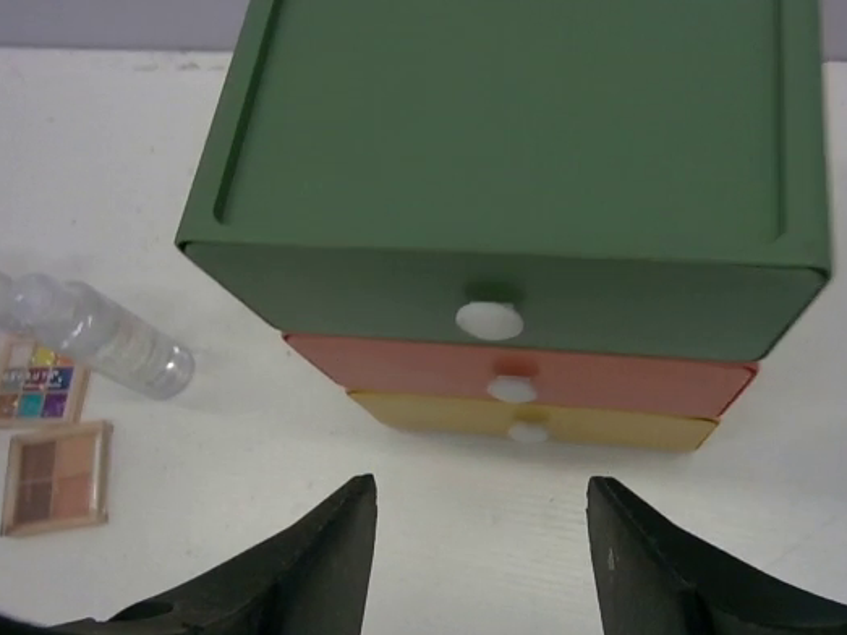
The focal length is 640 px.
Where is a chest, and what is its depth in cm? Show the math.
Pixel: (510, 146)
Opposite edges: (178, 225), (829, 225)
Size in pixels = 829 - 178 = 651 px
Actual size: about 18.0 cm
Depth = focal length * actual size / size in pixels = 640 * 18.0 / 651 = 17.7 cm
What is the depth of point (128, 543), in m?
0.40
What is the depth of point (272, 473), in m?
0.40
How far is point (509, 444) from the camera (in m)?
0.38
